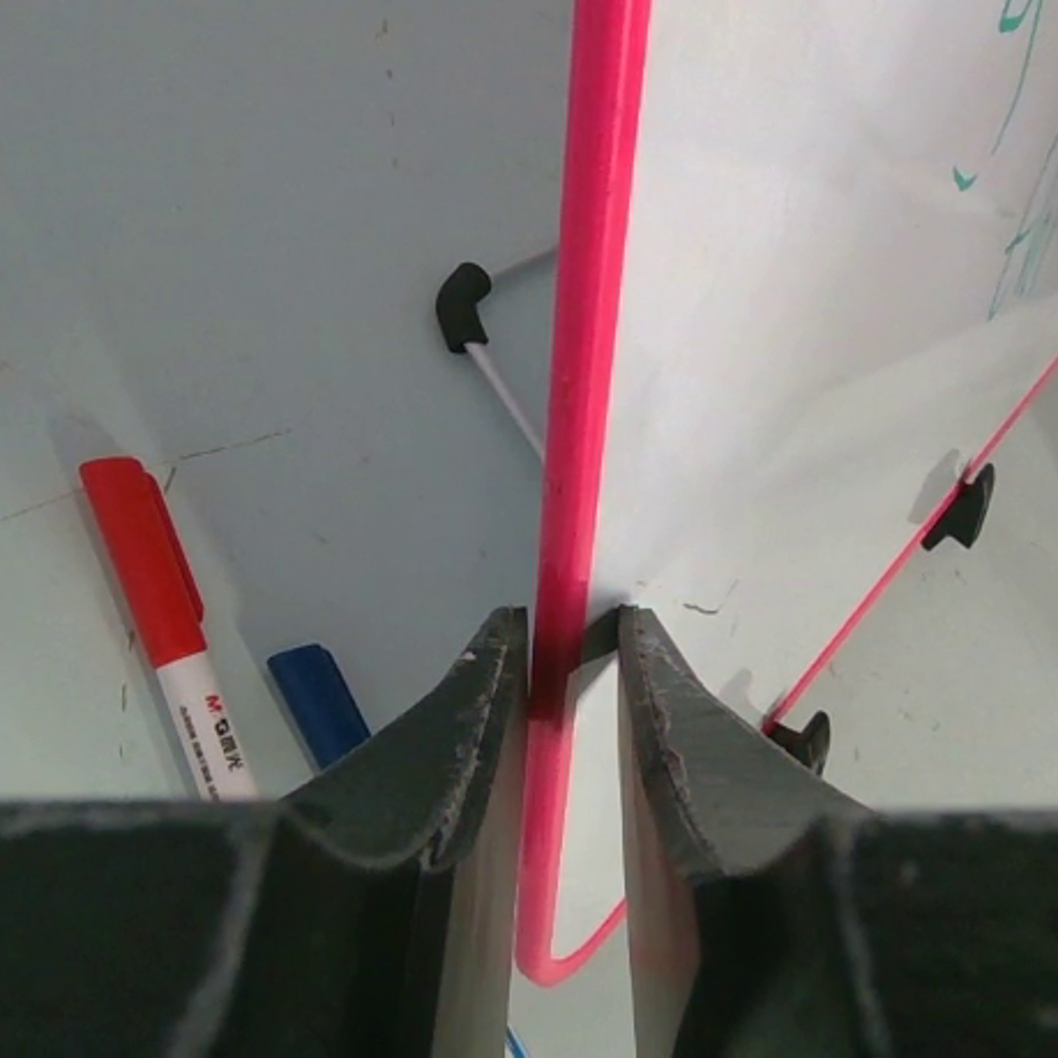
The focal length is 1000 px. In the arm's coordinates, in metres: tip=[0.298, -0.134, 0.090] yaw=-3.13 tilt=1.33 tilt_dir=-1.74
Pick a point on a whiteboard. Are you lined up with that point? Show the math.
Whiteboard: at (867, 123)
Spot straight below the gripper: (336, 723)
Offset right in the picture: about 0.015 m
Offset up in the picture: about 0.067 m
Picture right, in the arm's axes = (cos(yaw), sin(yaw)) = (cos(-3.13), sin(-3.13)) = (-1.000, -0.012)
Picture up, in the arm's axes = (-sin(yaw), cos(yaw)) = (0.012, -1.000)
Move = offset right * picture right + offset up * picture up = 0.015 * (-1.000, -0.012) + 0.067 * (0.012, -1.000) = (-0.014, -0.067) m
New position = tip + move = (0.298, -0.134) + (-0.014, -0.067) = (0.284, -0.201) m
Length of the move = sqrt((-0.014)^2 + (-0.067)^2) = 0.068 m
Lined up (within 0.02 m)? 0.068 >= 0.02, so no
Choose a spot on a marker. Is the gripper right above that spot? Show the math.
Marker: at (127, 499)
Spot straight below the gripper: (336, 723)
Offset right in the picture: about -0.052 m
Offset up in the picture: about 0.036 m
Picture right, in the arm's axes = (cos(yaw), sin(yaw)) = (cos(-3.13), sin(-3.13)) = (-1.000, -0.012)
Picture up, in the arm's axes = (-sin(yaw), cos(yaw)) = (0.012, -1.000)
Move = offset right * picture right + offset up * picture up = -0.052 * (-1.000, -0.012) + 0.036 * (0.012, -1.000) = (0.052, -0.035) m
New position = tip + move = (0.298, -0.134) + (0.052, -0.035) = (0.350, -0.169) m
Length of the move = sqrt(0.052^2 + (-0.035)^2) = 0.063 m
Lined up (within 0.02 m)? 0.063 >= 0.02, so no
